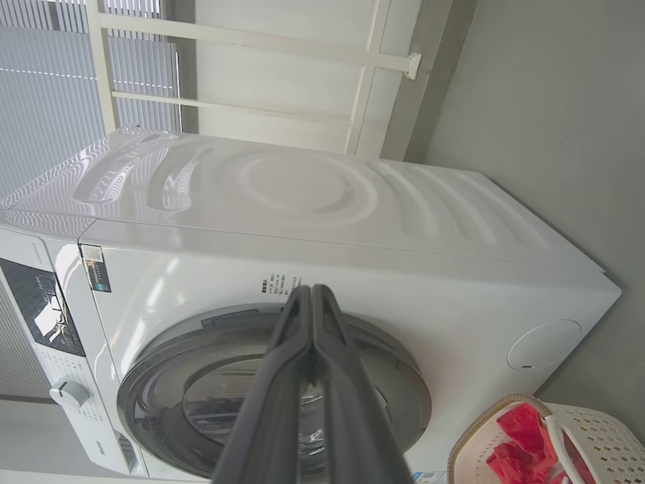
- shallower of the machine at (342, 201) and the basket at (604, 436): basket
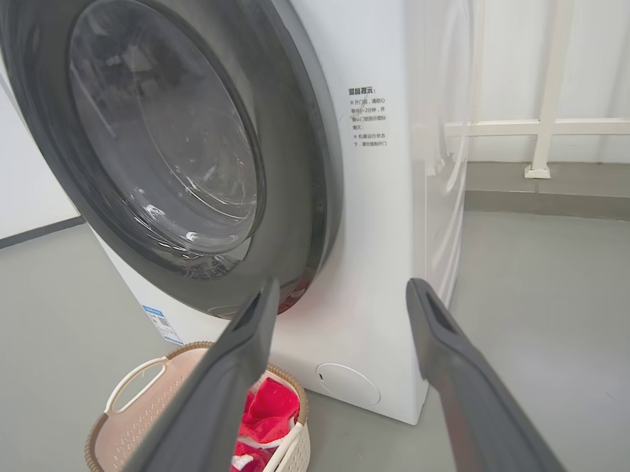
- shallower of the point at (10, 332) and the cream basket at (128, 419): cream basket at (128, 419)
